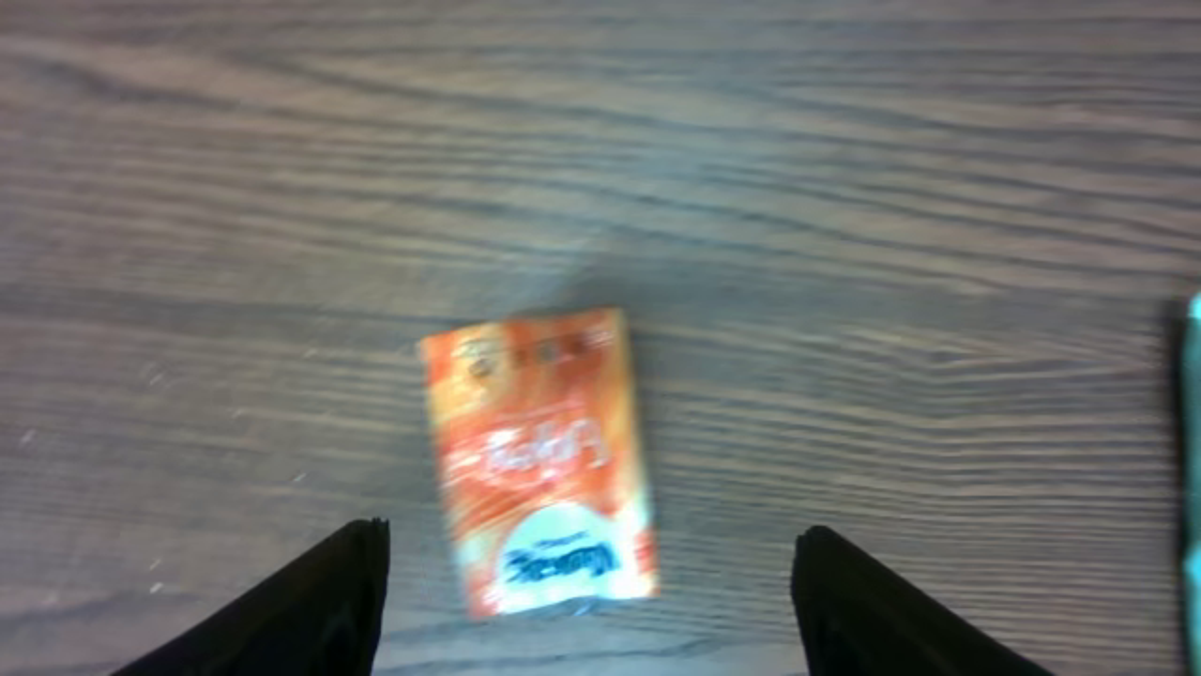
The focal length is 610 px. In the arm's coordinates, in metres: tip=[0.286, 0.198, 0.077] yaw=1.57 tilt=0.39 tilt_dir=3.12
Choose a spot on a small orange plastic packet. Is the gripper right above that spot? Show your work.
Small orange plastic packet: pixel (532, 382)
Where the gripper would land: (593, 466)
Offset right in the picture ≈ -0.015 m
Offset up in the picture ≈ 0.021 m
Picture right, in the arm's axes = (cos(yaw), sin(yaw)) = (cos(1.57), sin(1.57)) = (0.001, 1.000)
Picture up, in the arm's axes = (-sin(yaw), cos(yaw)) = (-1.000, 0.001)
Move = offset right · picture right + offset up · picture up = -0.015 · (0.001, 1.000) + 0.021 · (-1.000, 0.001) = (-0.021, -0.015) m
Goal = tip + move = (0.286, 0.198) + (-0.021, -0.015) = (0.265, 0.183) m
Distance to move = √((-0.021)² + (-0.015)²) = 0.026 m
Lined up (within 0.02 m)? 0.026 ≥ 0.02, so no
